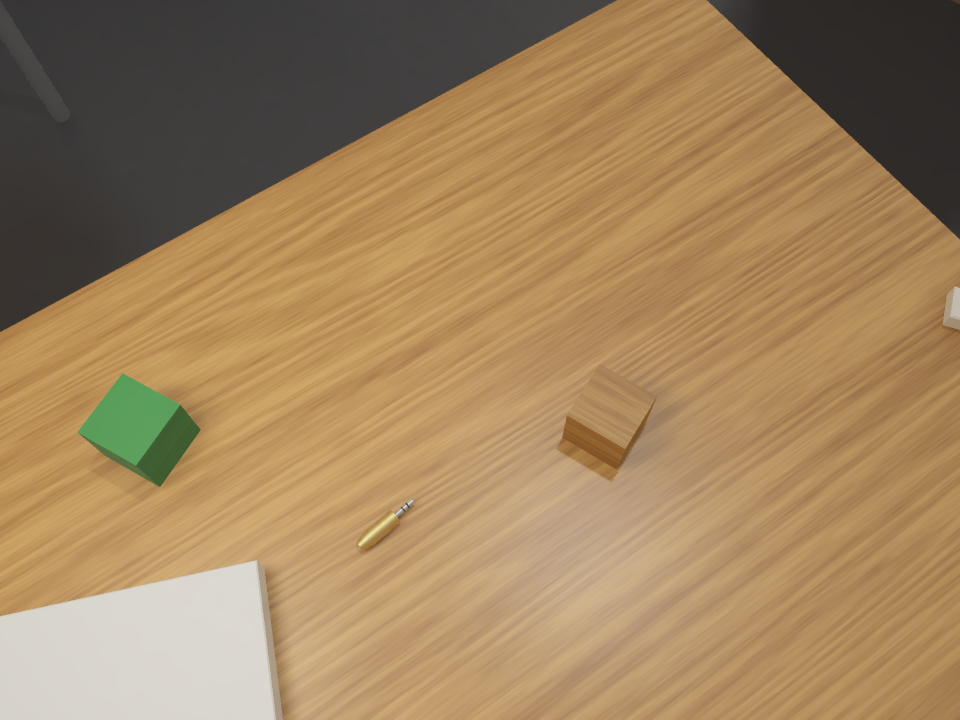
i need the depth for the block near column 608, row 416 -> Close to 53.4 centimetres.
How far does the spot at column 5, row 123 lie from the point of view of this shot? -> It's about 153.2 centimetres away.
From the plug near column 382, row 526, how far is the spot at column 209, row 50? -> The distance is about 129.6 centimetres.
